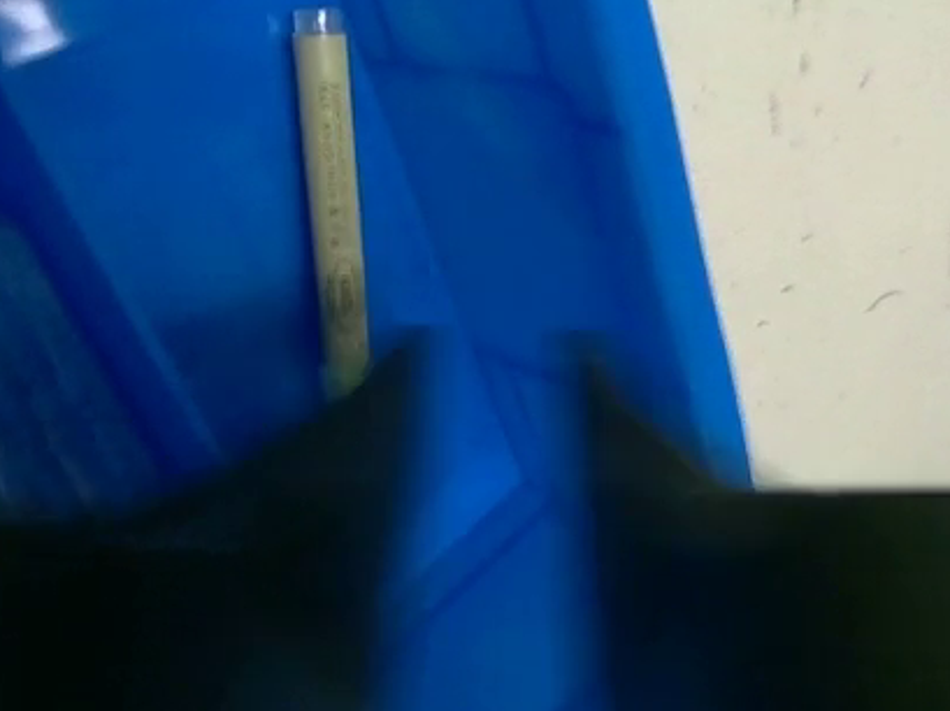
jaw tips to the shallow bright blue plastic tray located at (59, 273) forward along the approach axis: 1.8 centimeters
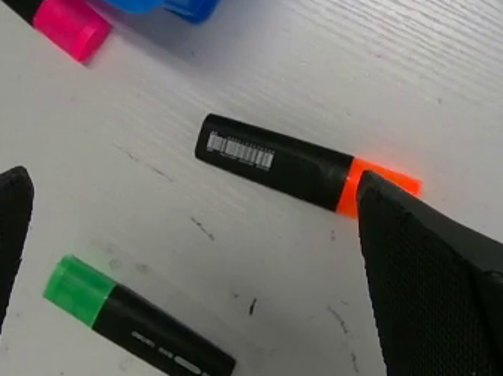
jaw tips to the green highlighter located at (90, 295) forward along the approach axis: 3.5 centimeters
